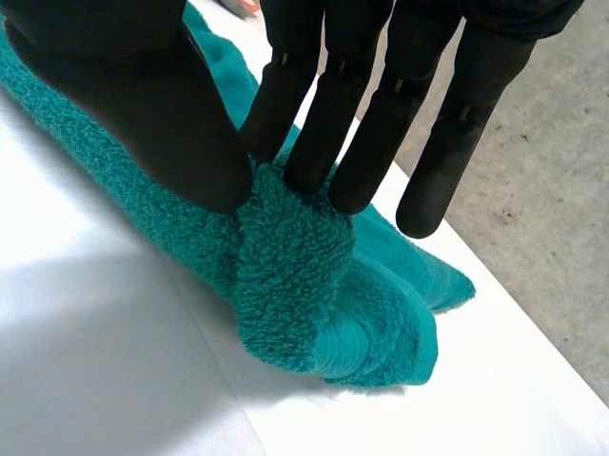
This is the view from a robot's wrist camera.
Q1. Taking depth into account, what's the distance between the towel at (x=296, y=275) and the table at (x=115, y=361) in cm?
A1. 7.0

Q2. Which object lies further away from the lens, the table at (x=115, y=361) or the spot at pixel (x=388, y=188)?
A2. spot at pixel (x=388, y=188)

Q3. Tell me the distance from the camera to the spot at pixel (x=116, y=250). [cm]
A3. 15.9

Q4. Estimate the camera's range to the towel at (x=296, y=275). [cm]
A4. 13.6

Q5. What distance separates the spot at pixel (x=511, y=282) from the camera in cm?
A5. 57.9

